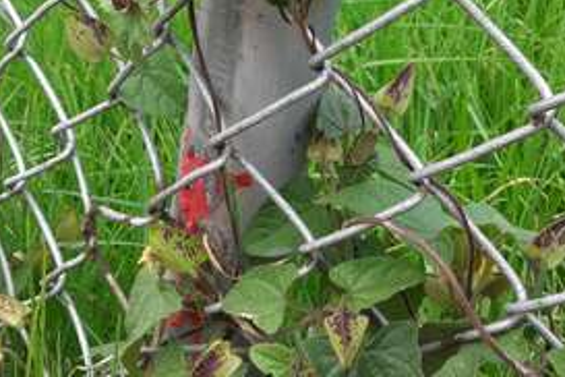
Question: I'm wondering how far the leaf curling over wire at pixel column 346, row 334 is from the green leaf at pixel column 385, row 199.
A. 6 cm
B. 9 cm
C. 13 cm
D. 21 cm
Answer: A

Question: So is the green leaf at pixel column 385, row 199 further from the camera than 100 cm, would you say?
A. No
B. Yes
Answer: A

Question: Compute the depth of the leaf curling over wire at pixel column 346, row 334 in camera coordinates.
A. 502 cm
B. 247 cm
C. 122 cm
D. 60 cm
Answer: D

Question: Depth order question: does pixel column 280, row 204 come after pixel column 518, row 210 going away from the camera?
A. Yes
B. No
Answer: B

